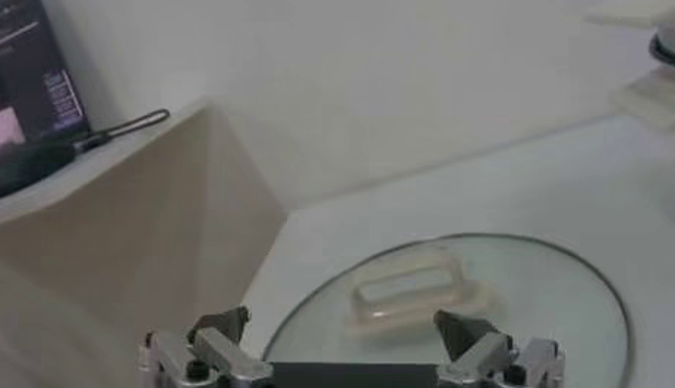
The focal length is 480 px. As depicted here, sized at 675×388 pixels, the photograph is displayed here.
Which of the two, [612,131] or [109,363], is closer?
[612,131]

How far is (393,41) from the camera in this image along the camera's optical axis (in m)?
0.631

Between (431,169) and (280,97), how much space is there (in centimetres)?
23.6

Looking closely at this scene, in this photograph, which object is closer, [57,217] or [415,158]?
[415,158]

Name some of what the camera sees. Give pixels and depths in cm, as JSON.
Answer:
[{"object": "cover", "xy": [513, 316], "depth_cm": 36.1}]

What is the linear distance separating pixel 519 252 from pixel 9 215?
0.462 meters

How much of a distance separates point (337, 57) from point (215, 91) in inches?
7.37

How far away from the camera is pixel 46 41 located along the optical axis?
0.686 m

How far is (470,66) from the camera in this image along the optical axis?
0.626 metres

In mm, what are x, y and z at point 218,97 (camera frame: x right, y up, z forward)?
(-174, 141, 703)

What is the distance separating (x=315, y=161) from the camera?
2.347ft

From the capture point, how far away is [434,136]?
0.669 metres

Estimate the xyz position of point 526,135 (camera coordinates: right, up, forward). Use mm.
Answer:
(250, 77, 644)

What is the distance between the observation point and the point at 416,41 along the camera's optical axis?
24.63 inches

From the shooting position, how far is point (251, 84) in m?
0.686

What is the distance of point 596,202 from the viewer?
0.459 meters

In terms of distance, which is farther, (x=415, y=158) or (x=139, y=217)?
(x=139, y=217)

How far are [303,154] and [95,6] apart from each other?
367 mm
